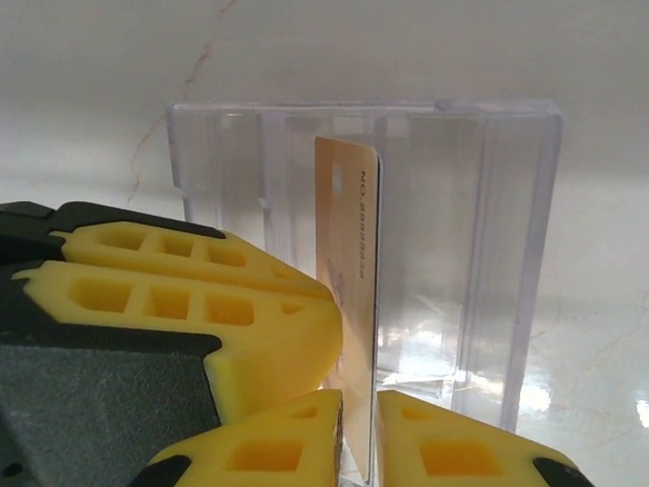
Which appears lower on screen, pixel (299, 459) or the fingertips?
Pixel (299, 459).

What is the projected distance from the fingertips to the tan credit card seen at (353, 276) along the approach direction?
0.027 m forward.

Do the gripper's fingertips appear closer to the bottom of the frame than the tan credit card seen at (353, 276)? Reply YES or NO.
YES.

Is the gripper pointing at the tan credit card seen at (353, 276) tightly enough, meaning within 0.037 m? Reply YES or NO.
YES

